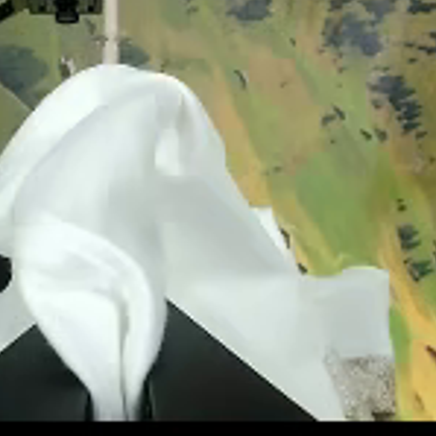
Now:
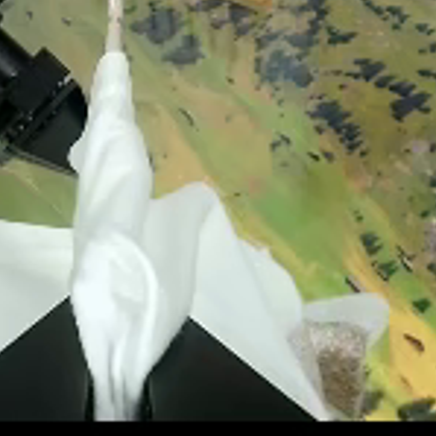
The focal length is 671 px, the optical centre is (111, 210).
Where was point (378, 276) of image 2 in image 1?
[409, 275]
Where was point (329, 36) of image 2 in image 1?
[410, 4]
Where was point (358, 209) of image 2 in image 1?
[402, 197]
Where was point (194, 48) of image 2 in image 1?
[263, 4]
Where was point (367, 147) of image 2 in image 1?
[424, 130]
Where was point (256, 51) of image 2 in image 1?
[327, 12]
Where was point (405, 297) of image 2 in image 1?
[434, 302]
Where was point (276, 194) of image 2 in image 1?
[315, 170]
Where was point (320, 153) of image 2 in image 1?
[373, 131]
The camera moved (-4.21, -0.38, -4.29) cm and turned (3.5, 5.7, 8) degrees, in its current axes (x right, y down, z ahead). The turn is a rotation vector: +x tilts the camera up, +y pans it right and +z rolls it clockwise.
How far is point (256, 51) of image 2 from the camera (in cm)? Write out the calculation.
Same point in image 1: (327, 12)
Lens distortion: small
Corrected for the turn = (327, 12) rotated by (-3.5, -5.7, -8) degrees = (227, 38)
Parallax in x = 227 - 256 = -29 px
Pixels from centre = 227 - 111 = 116 px
Depth = (focal length * move right - pixels from centre * move ahead) / parallax = (671 * (-4.21) - 116 * (-4.29)) / (-29) = (-2824.91 - (-497.64)) / (-29) = -2327.27 / (-29) = 80.3 cm
